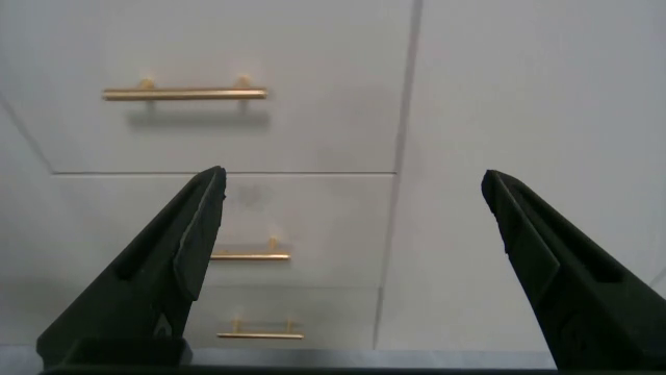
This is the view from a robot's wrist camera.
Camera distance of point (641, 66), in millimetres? 269 millimetres
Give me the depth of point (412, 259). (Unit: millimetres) 452 millimetres
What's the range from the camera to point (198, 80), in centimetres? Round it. 29 centimetres
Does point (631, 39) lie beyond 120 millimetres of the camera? yep
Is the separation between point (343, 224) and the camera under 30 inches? yep
